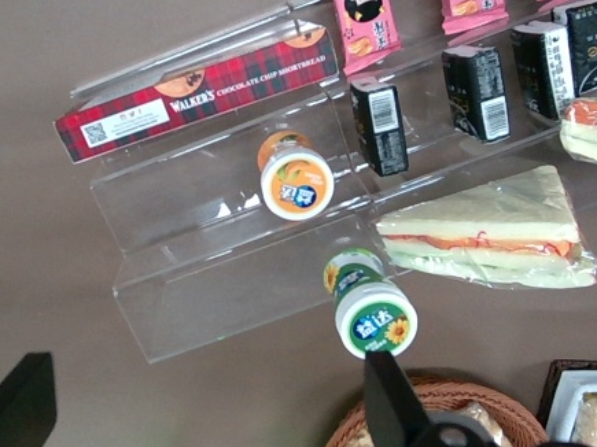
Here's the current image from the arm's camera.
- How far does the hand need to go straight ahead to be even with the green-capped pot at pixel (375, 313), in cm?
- 20.3 cm
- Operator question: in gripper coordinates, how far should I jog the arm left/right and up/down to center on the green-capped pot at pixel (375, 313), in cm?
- 9.7 cm to the right and 6.9 cm down
